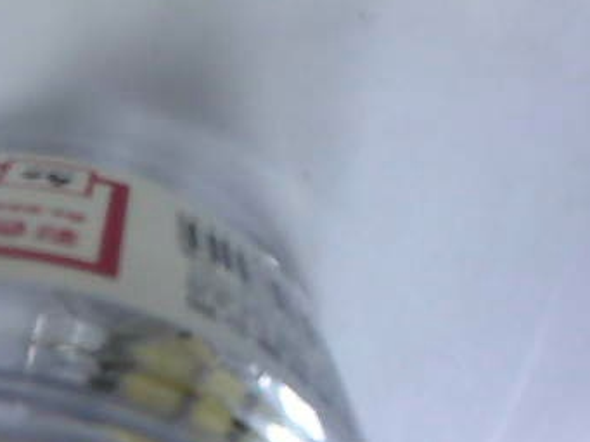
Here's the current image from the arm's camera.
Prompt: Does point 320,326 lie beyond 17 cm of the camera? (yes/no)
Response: no

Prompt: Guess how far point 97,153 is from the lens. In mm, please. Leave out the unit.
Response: 112

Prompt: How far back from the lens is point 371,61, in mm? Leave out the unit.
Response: 113

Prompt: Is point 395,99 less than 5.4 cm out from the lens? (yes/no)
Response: no

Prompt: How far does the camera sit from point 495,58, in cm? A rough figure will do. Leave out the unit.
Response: 12

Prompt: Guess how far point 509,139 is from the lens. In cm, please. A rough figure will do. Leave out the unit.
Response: 12

